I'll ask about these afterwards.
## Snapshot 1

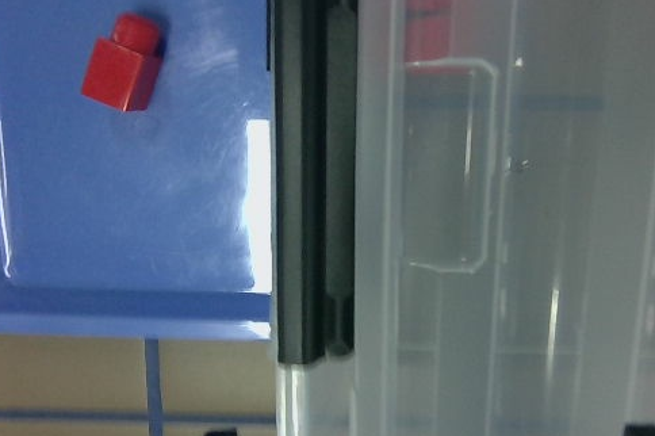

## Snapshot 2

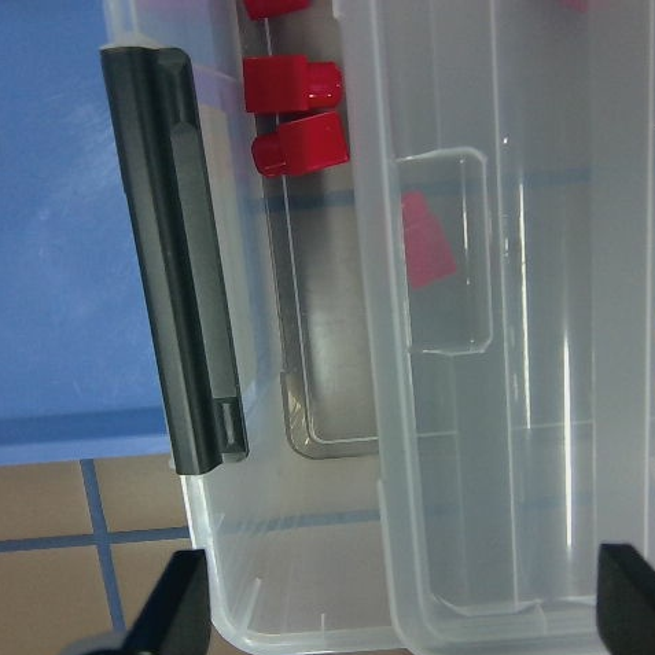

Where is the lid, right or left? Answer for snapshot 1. left
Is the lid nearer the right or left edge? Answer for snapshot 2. right
